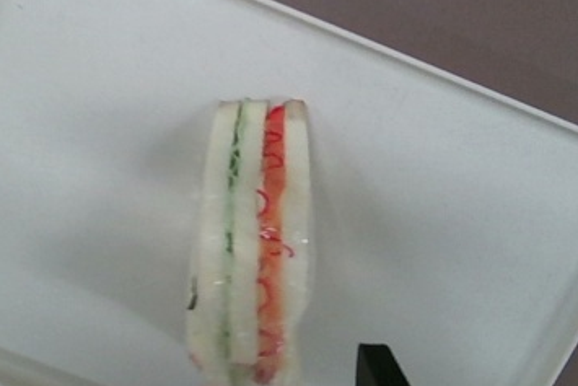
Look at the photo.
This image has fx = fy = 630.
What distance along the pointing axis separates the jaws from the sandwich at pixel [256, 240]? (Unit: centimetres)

Approx. 11.8 centimetres.

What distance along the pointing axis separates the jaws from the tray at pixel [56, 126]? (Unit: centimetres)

Approx. 19.0 centimetres.

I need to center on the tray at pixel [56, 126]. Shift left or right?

The tray at pixel [56, 126]? left.

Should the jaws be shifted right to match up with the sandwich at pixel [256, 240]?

yes

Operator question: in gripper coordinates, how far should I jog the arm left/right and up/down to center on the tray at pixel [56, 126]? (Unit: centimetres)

Go 7.8 centimetres to the left and 3.5 centimetres up.

